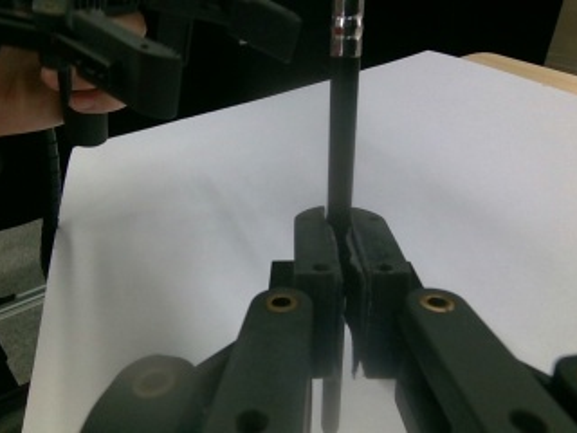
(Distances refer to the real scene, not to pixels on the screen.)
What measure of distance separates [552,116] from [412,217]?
0.20 metres

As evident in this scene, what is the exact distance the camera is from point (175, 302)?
0.813 ft

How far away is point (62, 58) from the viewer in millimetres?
151

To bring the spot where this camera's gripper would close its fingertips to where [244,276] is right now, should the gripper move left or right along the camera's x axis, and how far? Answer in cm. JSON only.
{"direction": "left", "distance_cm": 4.1}

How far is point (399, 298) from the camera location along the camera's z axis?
0.07 metres

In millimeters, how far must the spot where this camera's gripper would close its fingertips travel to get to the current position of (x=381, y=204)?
189

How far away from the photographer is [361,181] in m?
0.32

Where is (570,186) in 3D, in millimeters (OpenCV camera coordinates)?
(204, -22, 274)

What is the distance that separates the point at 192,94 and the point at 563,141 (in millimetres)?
589

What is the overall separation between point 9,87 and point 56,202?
0.434ft

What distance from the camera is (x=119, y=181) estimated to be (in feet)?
1.27

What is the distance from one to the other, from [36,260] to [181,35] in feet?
5.21

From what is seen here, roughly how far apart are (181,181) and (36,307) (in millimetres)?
1235

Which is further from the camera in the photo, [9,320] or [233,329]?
[9,320]

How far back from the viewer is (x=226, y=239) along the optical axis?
11.40 inches

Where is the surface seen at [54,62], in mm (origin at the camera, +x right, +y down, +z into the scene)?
(-91, -61, 156)

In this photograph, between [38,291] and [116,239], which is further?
[38,291]

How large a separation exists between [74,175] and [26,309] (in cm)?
115.3

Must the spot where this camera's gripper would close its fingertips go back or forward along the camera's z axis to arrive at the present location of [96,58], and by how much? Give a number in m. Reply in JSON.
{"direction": "forward", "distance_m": 0.027}

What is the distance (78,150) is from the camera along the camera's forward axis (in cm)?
47.0

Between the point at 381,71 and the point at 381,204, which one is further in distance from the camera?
the point at 381,71

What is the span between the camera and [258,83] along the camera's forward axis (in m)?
0.76

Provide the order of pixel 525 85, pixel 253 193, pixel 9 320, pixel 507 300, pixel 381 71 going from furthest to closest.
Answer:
pixel 9 320 > pixel 381 71 > pixel 525 85 > pixel 253 193 > pixel 507 300

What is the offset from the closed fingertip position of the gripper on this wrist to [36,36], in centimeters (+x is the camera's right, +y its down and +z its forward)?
(-11.0, -7.5, 4.1)

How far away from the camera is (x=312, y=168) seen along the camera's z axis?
1.143 ft

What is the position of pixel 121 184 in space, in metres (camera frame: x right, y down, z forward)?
(-0.160, -0.030, 0.381)

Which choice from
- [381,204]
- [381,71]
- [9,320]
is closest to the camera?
[381,204]
